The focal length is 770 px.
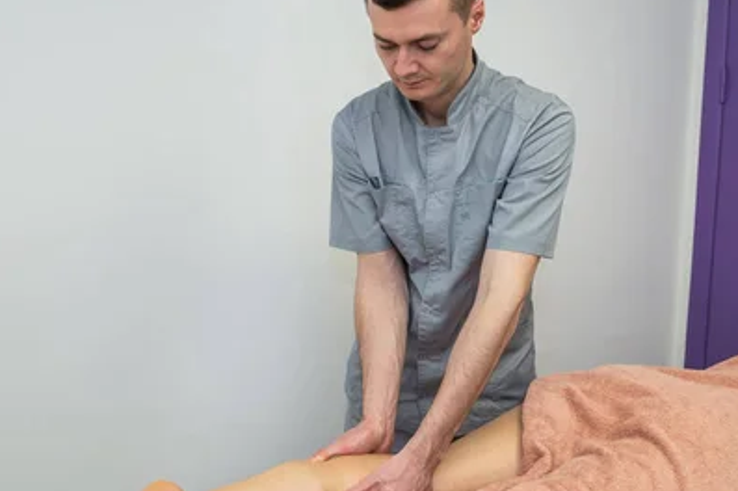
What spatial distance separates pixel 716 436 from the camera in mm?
1244

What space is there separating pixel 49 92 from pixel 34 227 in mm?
291

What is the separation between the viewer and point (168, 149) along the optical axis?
5.80 ft

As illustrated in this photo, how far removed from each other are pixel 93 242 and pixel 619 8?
5.84ft

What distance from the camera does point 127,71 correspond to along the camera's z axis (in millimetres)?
1697

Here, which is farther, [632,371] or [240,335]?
[240,335]

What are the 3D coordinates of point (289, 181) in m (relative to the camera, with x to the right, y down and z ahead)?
(-0.20, -0.16, 1.94)

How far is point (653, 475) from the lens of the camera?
3.82 ft

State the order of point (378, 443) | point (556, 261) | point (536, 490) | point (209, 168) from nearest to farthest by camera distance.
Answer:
point (536, 490) → point (378, 443) → point (209, 168) → point (556, 261)

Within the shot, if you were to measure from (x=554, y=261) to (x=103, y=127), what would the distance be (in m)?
1.44

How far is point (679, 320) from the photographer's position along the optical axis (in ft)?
9.08

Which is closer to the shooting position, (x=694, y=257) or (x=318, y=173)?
(x=318, y=173)

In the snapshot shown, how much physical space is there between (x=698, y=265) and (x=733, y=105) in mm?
541

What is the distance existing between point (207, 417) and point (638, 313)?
156 centimetres

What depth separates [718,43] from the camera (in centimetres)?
256

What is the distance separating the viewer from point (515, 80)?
59.1 inches

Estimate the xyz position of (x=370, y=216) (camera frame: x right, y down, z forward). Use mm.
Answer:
(3, -57, 1533)

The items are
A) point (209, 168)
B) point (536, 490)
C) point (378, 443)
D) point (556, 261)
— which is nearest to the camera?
point (536, 490)

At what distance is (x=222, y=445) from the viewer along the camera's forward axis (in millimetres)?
1935

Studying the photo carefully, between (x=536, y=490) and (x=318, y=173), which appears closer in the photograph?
(x=536, y=490)

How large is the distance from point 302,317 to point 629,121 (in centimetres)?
131

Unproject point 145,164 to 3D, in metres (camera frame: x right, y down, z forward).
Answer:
(-0.51, -0.18, 1.74)

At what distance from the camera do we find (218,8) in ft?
5.88
